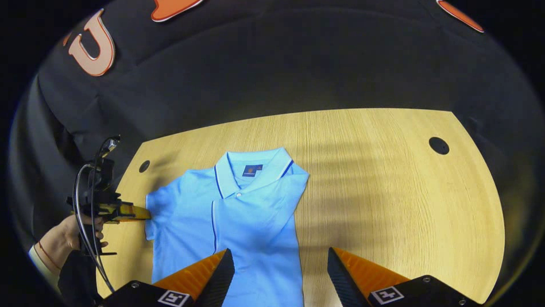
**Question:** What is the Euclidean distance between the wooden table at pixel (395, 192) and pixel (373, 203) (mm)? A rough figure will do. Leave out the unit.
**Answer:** 49

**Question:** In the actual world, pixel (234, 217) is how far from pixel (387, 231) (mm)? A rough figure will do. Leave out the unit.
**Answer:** 263

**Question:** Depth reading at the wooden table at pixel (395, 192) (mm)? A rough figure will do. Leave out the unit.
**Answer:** 260

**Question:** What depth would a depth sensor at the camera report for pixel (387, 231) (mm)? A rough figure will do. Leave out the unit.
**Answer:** 217

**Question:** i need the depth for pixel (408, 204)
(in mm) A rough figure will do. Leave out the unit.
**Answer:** 236

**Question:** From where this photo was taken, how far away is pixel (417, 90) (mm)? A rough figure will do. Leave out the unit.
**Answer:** 320

